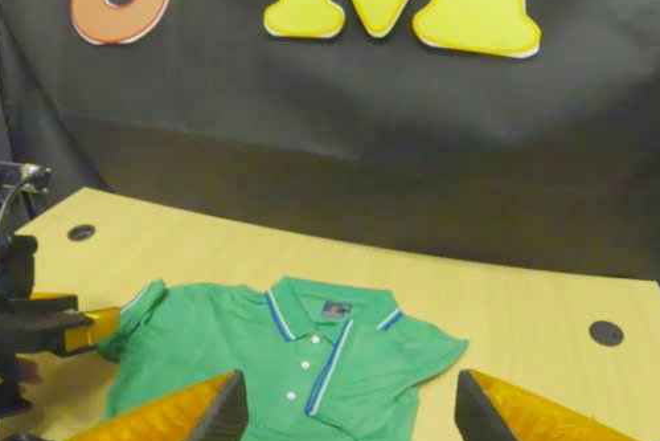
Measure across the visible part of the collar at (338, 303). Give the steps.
True span ≈ 15.9 cm
Opposite edges: (270, 310), (394, 298)
Span in pixels = sqrt((394 - 270)^2 + (310 - 298)^2) = 125 px
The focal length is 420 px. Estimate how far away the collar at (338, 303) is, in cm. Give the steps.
Depth = focal length * true span / span in pixels = 420 * 15.9 / 125 = 53.4 cm
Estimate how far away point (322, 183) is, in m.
0.60
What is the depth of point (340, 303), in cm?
52.4
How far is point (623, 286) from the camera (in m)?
0.57
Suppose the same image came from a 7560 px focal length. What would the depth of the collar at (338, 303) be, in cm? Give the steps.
Depth = focal length * true span / span in pixels = 7560 * 15.9 / 125 = 961.6 cm
